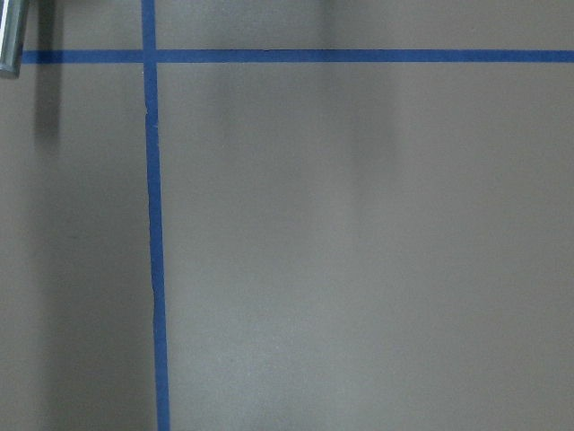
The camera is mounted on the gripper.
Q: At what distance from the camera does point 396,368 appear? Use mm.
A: 348 mm
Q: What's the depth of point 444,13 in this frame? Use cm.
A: 33.7 cm
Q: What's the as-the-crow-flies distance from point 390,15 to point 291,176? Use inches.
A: 6.0 in
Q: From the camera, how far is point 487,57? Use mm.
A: 342 mm
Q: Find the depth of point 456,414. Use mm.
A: 354 mm
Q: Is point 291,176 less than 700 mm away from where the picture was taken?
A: Yep
